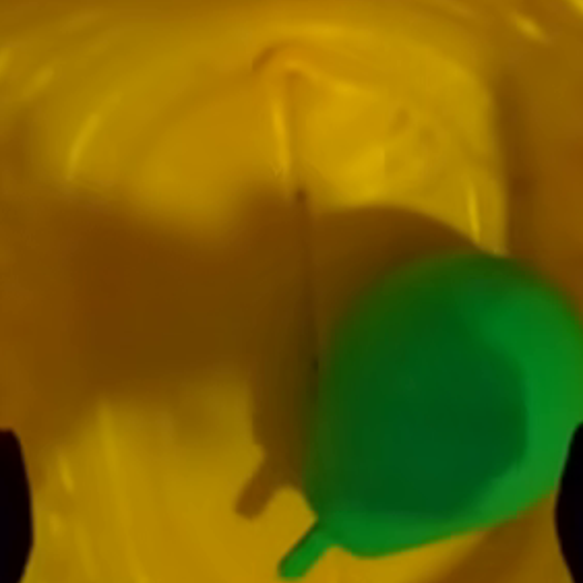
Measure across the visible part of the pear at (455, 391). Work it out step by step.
Real size: about 7.3 cm
Opposite edges: (425, 544), (483, 255)
Size in the image = sqrt((483 - 425)^2 + (544 - 255)^2) = 295 px
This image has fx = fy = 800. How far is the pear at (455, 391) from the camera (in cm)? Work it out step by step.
Depth = focal length * real size / size in the image = 800 * 7.3 / 295 = 19.8 cm
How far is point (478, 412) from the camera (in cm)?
18.2
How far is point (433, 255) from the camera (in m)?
0.199
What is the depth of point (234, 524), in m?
0.222
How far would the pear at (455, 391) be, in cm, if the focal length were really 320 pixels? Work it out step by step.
Depth = focal length * real size / size in the image = 320 * 7.3 / 295 = 7.9 cm
